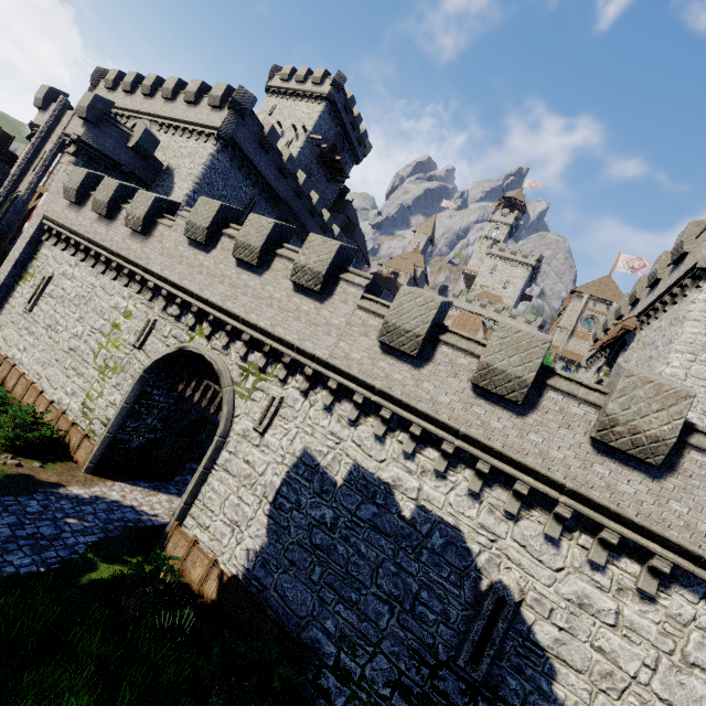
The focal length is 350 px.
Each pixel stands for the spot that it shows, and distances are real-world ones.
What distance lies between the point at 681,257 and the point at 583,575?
18.4 meters

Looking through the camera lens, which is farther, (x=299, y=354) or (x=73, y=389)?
(x=73, y=389)

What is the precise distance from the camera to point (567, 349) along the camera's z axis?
151 feet

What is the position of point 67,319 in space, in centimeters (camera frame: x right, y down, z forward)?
(-1407, -166, 1742)

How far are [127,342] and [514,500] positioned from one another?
632 inches

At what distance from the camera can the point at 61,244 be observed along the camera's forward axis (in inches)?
760

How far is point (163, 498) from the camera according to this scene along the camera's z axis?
1529 cm

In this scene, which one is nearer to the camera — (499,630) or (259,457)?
(499,630)

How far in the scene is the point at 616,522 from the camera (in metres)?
8.11

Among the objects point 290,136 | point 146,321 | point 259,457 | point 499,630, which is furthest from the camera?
point 290,136

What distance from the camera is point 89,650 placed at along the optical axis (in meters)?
8.09

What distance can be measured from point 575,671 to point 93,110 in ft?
122

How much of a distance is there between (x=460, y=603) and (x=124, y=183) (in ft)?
72.2

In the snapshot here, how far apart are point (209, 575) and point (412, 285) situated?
2329 inches

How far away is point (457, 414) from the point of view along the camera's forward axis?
973 centimetres

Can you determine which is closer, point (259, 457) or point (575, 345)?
point (259, 457)

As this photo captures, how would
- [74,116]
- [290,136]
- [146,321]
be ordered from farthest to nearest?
[290,136] > [74,116] > [146,321]

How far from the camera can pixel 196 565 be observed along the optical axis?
37.9 feet

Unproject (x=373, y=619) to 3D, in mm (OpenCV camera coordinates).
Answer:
(554, 7234, 9586)

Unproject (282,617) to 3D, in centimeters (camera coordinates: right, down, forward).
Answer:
(-206, 778, 1040)

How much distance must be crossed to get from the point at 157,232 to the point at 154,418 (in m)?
8.48

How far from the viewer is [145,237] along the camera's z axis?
16.2m

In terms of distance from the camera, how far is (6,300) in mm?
19703
